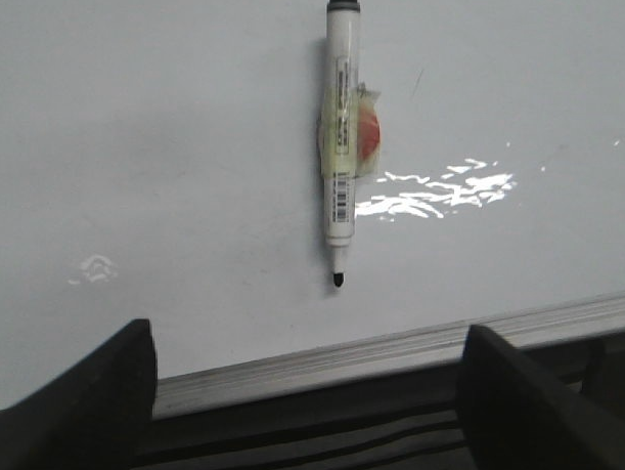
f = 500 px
How far apart, point to point, are the surface at (390, 236) and the surface at (437, 191), in inches? 1.3
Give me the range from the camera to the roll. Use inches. No roll in view
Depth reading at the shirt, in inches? No shirt visible
What's the z-distance of the surface at (195, 26) from the camera, in inches? 9.8
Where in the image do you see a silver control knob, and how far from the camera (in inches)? Not found
Find a white marker. Give the pixel, then the depth in inches. (339, 142), 9.1 inches
